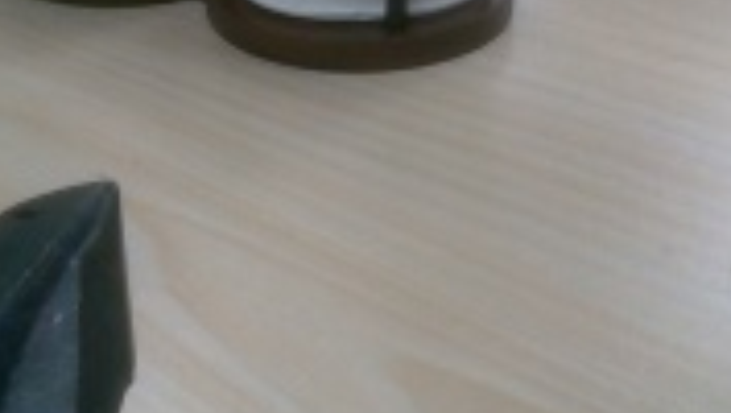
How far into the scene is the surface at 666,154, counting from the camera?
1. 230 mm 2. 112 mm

1

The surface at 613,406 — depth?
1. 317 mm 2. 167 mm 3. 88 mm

2

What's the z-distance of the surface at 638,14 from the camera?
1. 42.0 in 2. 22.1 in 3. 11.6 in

3

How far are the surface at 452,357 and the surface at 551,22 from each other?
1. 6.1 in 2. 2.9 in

1

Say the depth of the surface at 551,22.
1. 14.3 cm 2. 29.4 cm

2

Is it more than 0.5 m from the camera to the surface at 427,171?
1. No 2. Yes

1

